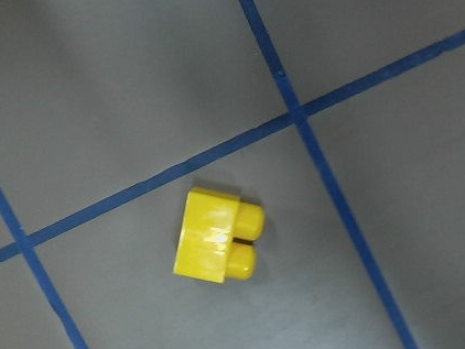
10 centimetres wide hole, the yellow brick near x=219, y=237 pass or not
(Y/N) Y
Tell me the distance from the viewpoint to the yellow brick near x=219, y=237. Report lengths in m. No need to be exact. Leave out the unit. 0.40
